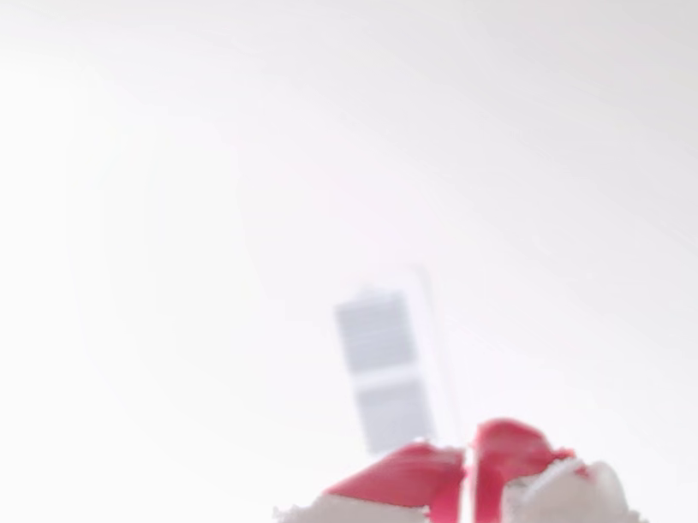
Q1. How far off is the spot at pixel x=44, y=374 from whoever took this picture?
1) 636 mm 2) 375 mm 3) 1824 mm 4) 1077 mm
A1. 4)

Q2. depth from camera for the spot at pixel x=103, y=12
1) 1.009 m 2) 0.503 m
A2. 1)

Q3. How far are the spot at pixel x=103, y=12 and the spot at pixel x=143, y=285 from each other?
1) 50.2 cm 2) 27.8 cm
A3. 2)

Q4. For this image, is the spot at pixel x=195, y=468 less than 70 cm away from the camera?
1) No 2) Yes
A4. 1)

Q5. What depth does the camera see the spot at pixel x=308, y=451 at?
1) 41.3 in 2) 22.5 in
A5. 1)

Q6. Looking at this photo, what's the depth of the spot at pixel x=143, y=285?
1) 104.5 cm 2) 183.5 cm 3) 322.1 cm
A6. 1)

